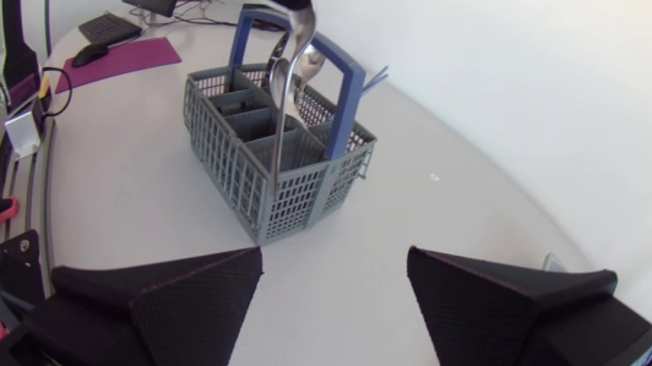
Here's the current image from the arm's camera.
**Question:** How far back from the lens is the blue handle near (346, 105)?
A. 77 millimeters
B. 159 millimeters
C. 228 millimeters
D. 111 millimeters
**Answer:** C.

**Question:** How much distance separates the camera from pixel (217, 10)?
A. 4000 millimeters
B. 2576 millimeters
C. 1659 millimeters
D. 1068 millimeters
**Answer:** D.

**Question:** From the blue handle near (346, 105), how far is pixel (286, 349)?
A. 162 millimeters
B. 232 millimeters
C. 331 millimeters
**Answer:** B.

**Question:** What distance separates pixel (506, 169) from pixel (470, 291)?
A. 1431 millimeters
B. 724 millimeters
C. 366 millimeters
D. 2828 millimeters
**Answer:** B.

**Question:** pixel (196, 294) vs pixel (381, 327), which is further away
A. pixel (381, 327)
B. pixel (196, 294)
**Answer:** A.

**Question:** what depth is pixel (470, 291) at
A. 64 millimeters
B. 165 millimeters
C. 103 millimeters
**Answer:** A.

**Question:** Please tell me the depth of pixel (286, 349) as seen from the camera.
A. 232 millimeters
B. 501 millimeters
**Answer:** A.

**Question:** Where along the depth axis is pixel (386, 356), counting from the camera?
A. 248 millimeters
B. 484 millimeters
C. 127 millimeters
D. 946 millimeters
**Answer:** A.

